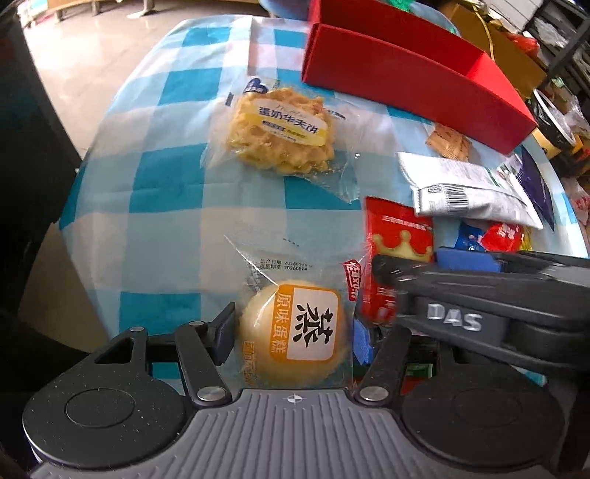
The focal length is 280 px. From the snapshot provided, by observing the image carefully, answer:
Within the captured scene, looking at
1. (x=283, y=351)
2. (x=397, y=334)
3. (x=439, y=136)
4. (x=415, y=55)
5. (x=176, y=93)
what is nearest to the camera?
(x=397, y=334)

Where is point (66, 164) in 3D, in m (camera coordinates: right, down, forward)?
(-0.297, -0.111, 0.254)

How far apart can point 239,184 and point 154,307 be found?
0.10 m

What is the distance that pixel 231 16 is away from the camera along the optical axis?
0.27m

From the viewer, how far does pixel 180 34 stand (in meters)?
0.24

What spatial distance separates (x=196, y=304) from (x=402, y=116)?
0.846 ft

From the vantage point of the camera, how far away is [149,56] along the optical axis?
22.5cm

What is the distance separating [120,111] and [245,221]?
17.1 cm

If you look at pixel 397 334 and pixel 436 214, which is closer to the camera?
pixel 397 334

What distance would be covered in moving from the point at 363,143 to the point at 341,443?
0.22 m

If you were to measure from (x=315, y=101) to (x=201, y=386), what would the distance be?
0.20 meters

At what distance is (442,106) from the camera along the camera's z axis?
231 millimetres

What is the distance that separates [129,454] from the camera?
0.04 metres

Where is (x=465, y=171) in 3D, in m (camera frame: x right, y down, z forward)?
(0.148, -0.067, 0.199)

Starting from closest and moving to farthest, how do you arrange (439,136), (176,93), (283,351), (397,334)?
(397,334), (283,351), (176,93), (439,136)

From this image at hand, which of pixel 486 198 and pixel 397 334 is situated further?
pixel 486 198

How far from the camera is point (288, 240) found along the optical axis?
0.583 ft

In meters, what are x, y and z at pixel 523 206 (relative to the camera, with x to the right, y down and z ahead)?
(0.199, -0.037, 0.176)

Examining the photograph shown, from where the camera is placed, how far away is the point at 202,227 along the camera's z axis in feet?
0.56

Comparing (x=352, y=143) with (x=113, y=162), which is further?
(x=352, y=143)

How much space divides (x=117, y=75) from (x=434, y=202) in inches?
33.95

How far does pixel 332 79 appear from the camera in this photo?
22.5 cm

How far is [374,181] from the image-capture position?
0.21 metres
